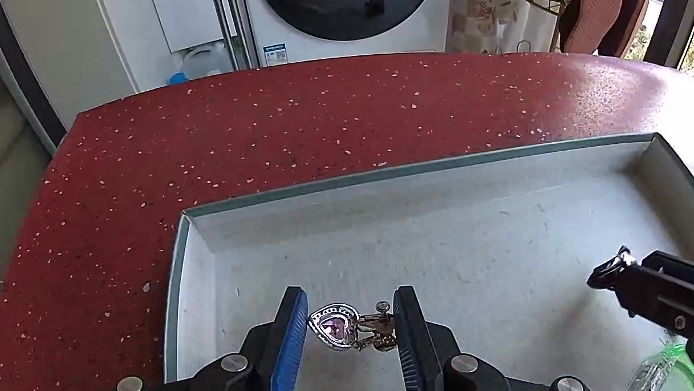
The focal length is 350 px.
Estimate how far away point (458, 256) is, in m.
0.160
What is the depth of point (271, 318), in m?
0.147
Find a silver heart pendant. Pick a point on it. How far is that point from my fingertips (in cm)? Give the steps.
Where the fingertips would meet: at (349, 298), depth ~ 13.1 cm
Silver heart pendant: at (335, 325), depth ~ 13.3 cm
Ahead = object depth - fingertip depth = 13.3 - 13.1 = 0.2 cm
Right of the fingertips ~ -0.6 cm
Down from the fingertips ~ 1.2 cm
Distance = sqrt(ahead**2 + right**2 + down**2) = sqrt(0.2**2 + (-0.6)**2 + 1.2**2) = 1.4 cm
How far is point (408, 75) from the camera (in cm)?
26.4
